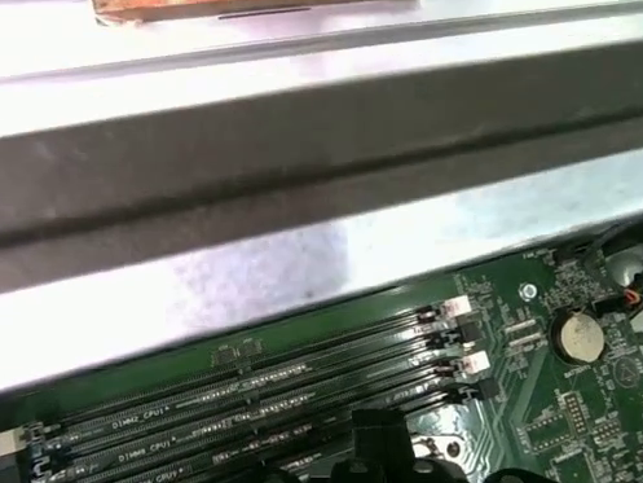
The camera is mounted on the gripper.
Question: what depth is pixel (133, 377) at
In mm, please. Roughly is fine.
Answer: Its depth is about 175 millimeters.

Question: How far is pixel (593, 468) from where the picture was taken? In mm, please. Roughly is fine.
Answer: It's 196 millimeters away.

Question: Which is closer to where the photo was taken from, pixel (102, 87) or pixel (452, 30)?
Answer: Pixel (102, 87), by the look of it.

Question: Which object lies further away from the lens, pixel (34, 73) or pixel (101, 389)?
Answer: It would be pixel (34, 73).

